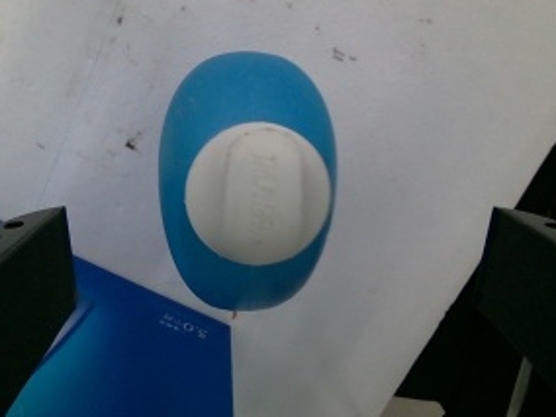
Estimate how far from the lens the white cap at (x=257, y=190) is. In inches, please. Roughly 3.5 inches.
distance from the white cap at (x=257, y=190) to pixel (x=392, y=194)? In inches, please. Roughly 8.9 inches.
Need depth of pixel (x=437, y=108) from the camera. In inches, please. Roughly 11.5 inches.
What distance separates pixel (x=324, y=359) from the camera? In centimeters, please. Roughly 32.0 centimeters.
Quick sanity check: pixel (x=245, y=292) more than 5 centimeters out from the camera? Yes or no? Yes.
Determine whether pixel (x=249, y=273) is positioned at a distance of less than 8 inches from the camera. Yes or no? Yes.
